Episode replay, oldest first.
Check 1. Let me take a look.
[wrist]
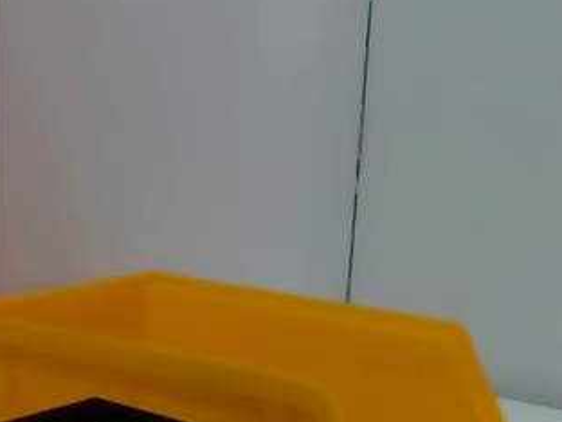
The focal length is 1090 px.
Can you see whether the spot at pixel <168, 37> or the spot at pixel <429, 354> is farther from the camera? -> spot at pixel <168, 37>
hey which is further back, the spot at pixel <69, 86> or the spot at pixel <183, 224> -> spot at pixel <183, 224>
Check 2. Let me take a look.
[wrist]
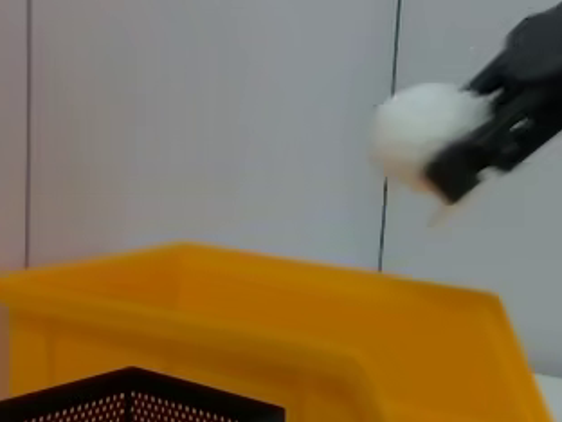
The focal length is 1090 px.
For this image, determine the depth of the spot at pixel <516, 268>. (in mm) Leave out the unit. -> 844
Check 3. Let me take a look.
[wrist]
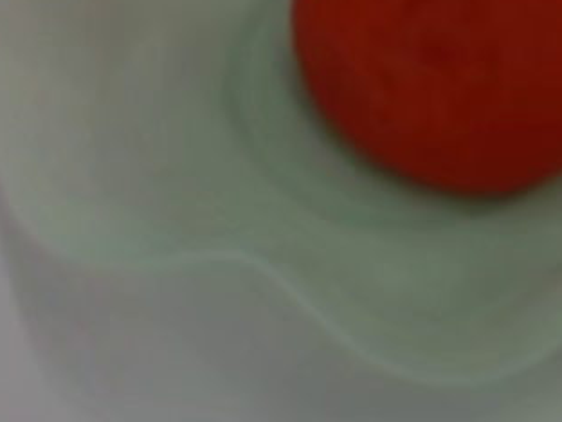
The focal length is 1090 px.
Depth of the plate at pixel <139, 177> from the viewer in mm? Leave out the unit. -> 265
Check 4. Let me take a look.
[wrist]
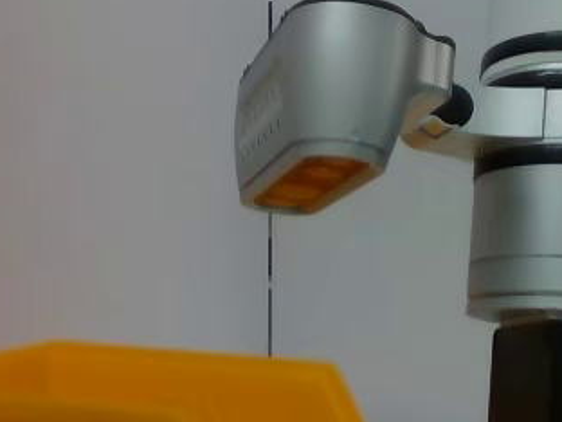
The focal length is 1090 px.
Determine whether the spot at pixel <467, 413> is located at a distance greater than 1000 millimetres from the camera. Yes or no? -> No.
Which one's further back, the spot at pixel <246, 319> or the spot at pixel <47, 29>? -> spot at pixel <246, 319>
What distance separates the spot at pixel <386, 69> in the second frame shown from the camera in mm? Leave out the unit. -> 873
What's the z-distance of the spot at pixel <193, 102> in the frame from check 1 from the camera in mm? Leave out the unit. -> 684
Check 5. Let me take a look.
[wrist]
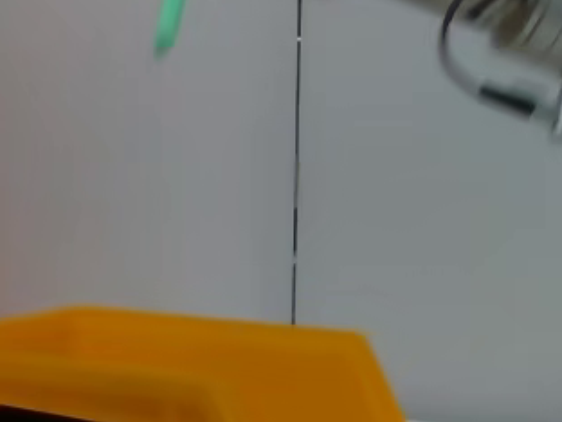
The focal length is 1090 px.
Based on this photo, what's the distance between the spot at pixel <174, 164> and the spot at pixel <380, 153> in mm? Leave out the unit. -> 196
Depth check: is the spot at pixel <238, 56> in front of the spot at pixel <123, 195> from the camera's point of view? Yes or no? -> No.
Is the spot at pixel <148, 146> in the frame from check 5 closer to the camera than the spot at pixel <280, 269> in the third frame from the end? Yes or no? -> No.
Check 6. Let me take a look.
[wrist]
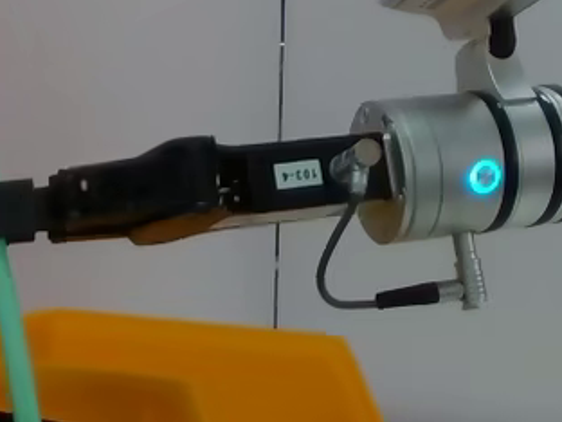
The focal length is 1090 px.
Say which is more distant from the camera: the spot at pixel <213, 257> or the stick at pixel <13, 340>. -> spot at pixel <213, 257>
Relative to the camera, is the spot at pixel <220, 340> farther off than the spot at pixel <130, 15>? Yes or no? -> No.
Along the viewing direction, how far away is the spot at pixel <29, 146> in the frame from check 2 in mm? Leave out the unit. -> 545
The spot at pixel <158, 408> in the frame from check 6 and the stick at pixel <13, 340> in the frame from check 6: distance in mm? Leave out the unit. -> 73
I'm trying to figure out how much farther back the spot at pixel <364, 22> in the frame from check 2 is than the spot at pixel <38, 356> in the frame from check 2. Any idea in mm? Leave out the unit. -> 359
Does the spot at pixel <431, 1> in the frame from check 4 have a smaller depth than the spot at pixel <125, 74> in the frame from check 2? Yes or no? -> No.
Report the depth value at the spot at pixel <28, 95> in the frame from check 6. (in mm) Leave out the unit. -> 662
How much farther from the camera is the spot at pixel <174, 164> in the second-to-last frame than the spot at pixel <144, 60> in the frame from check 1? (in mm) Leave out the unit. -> 144
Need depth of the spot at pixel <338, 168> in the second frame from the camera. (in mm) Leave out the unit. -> 825
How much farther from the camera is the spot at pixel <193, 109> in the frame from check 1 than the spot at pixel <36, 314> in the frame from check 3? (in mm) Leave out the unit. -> 435
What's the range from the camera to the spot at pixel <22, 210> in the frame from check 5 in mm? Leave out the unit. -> 648
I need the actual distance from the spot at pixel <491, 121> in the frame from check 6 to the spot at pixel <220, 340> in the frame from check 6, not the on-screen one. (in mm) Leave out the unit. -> 196
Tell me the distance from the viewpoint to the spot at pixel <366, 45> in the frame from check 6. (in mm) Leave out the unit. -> 892
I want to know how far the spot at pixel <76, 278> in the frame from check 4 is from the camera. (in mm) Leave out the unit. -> 718
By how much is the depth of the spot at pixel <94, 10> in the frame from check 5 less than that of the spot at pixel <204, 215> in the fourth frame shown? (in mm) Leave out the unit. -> 157
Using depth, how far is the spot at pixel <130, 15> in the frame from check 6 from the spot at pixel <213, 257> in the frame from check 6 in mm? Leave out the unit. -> 202
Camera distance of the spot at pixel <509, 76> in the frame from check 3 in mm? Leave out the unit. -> 230
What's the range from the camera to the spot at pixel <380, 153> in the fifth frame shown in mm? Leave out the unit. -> 896
